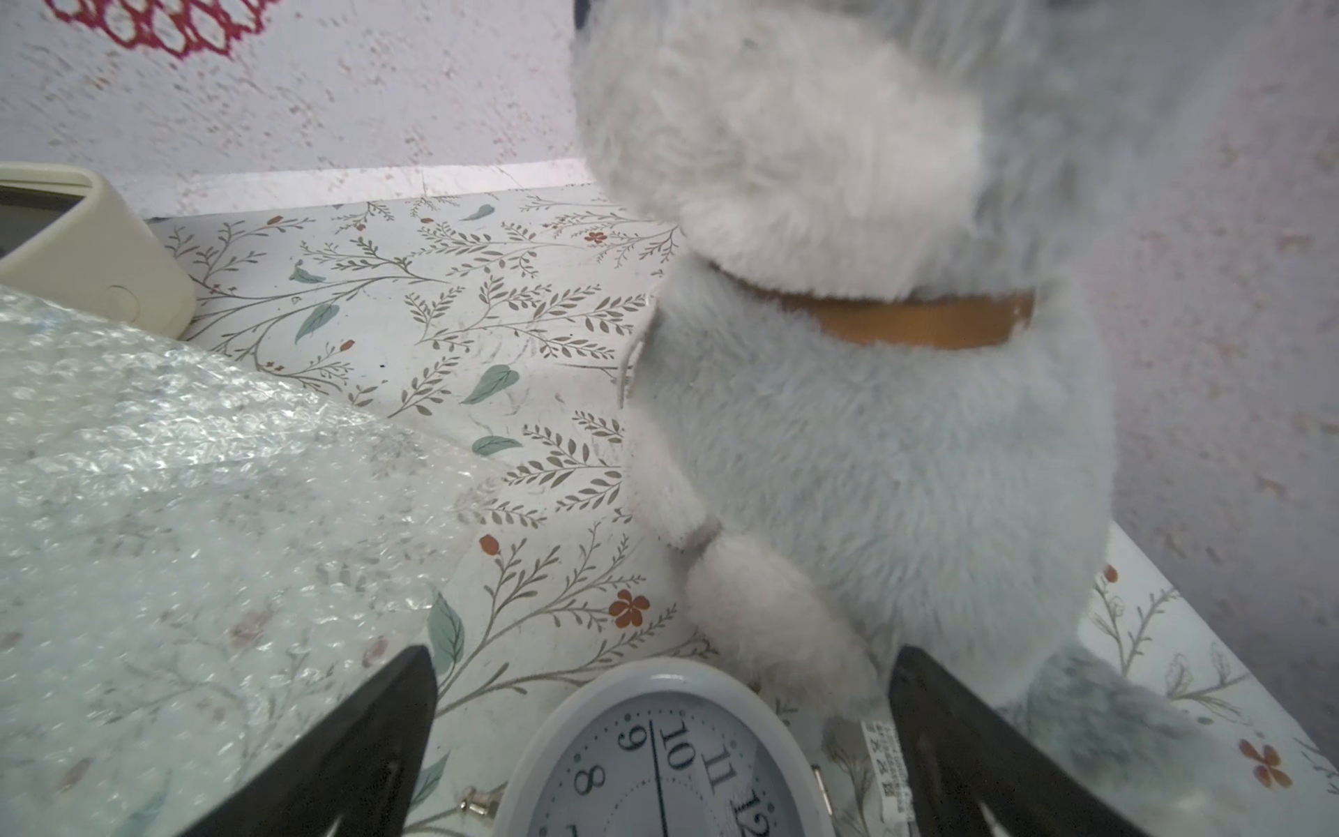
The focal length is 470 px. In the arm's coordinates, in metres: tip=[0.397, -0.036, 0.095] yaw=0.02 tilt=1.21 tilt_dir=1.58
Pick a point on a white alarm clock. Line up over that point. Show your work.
White alarm clock: pixel (662, 754)
Where the gripper would land: (660, 725)
Offset right in the picture ~ 0.001 m
Offset up in the picture ~ -0.006 m
Picture right, in the arm's axes = (cos(yaw), sin(yaw)) = (cos(0.02), sin(0.02)) = (1.000, 0.020)
Picture up, in the arm's axes = (-sin(yaw), cos(yaw)) = (-0.020, 1.000)
Move = offset right * picture right + offset up * picture up = 0.001 * (1.000, 0.020) + (-0.006) * (-0.020, 1.000) = (0.001, -0.006) m
New position = tip + move = (0.397, -0.036) + (0.001, -0.006) = (0.398, -0.042) m
Distance to move = sqrt(0.001**2 + (-0.006)**2) = 0.006 m
Lined up already (within 0.02 m)? 0.006 < 0.02, so yes
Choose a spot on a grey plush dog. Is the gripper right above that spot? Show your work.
Grey plush dog: pixel (890, 155)
Where the gripper would land: (660, 725)
Offset right in the picture ~ 0.028 m
Offset up in the picture ~ 0.040 m
Picture right, in the arm's axes = (cos(yaw), sin(yaw)) = (cos(0.02), sin(0.02)) = (1.000, 0.020)
Picture up, in the arm's axes = (-sin(yaw), cos(yaw)) = (-0.020, 1.000)
Move = offset right * picture right + offset up * picture up = 0.028 * (1.000, 0.020) + 0.040 * (-0.020, 1.000) = (0.027, 0.041) m
New position = tip + move = (0.397, -0.036) + (0.027, 0.041) = (0.424, 0.005) m
Distance to move = sqrt(0.027**2 + 0.041**2) = 0.049 m
Lined up (within 0.02 m)? 0.049 >= 0.02, so no
